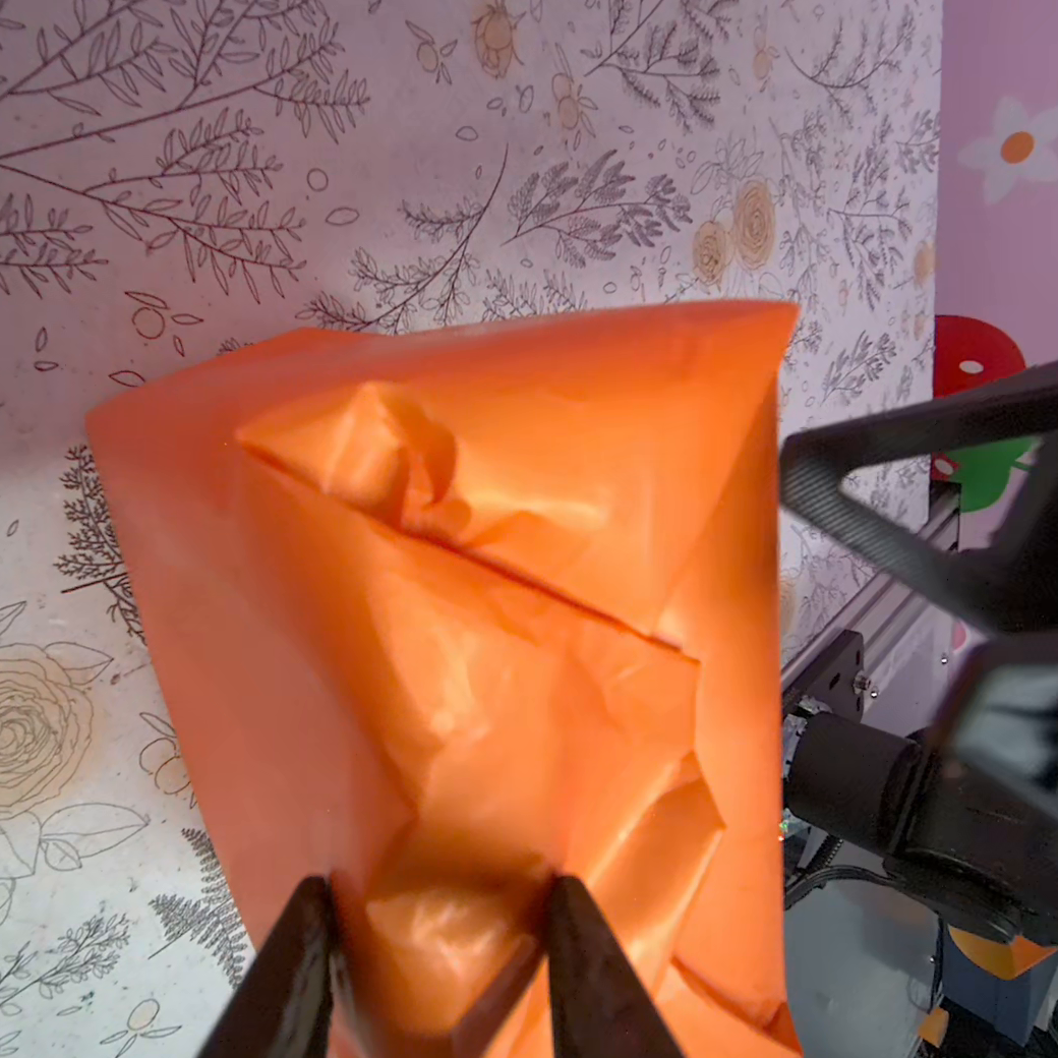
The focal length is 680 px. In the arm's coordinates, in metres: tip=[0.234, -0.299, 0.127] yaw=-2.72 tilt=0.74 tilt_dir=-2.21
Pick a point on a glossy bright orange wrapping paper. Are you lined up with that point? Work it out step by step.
Glossy bright orange wrapping paper: pixel (446, 536)
Spot straight below the gripper: (447, 902)
Gap right in the picture ≈ -0.007 m
Gap up in the picture ≈ 0.050 m
Picture right, in the arm's axes = (cos(yaw), sin(yaw)) = (cos(-2.72), sin(-2.72)) = (-0.912, -0.409)
Picture up, in the arm's axes = (-sin(yaw), cos(yaw)) = (0.409, -0.912)
Move = gap right × picture right + gap up × picture up = -0.007 × (-0.912, -0.409) + 0.050 × (0.409, -0.912) = (0.027, -0.043) m
Target = tip + move = (0.234, -0.299) + (0.027, -0.043) = (0.261, -0.342) m
Distance to move = √(0.027² + (-0.043)²) = 0.051 m
Lined up (within 0.02 m)? 0.051 ≥ 0.02, so no
